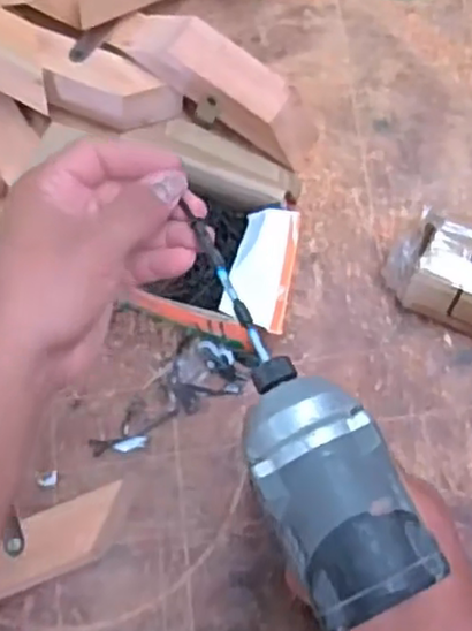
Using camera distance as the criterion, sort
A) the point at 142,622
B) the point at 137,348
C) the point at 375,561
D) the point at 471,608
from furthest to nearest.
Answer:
the point at 137,348 > the point at 142,622 > the point at 471,608 > the point at 375,561

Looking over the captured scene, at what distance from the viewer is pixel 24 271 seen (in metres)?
0.37

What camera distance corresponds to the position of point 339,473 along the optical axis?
327 mm

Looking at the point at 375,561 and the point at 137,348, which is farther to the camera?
the point at 137,348

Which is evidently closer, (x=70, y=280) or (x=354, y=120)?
(x=70, y=280)

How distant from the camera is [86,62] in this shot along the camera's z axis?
63.4 centimetres

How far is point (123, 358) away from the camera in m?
0.61

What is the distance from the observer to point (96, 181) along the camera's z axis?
40.9cm

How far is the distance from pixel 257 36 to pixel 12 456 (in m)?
0.45

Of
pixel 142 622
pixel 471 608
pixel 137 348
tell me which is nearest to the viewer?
pixel 471 608

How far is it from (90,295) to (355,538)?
0.17 meters

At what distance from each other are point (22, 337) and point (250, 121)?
303mm

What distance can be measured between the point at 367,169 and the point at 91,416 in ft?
0.93

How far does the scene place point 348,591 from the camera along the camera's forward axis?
31.1cm

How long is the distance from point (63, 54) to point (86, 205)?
10.91 inches

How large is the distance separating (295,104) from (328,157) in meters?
0.05

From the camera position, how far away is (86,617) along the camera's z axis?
21.86 inches

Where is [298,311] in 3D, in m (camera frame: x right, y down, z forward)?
(0.047, -0.003, 0.602)

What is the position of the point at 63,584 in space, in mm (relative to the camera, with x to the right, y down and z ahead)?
(-119, 186, 568)

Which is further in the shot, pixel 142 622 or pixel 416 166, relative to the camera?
pixel 416 166

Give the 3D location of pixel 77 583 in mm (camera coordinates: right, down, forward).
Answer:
(-109, 186, 567)

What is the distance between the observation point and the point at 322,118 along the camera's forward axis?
65.1cm

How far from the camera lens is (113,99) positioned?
63.3 cm
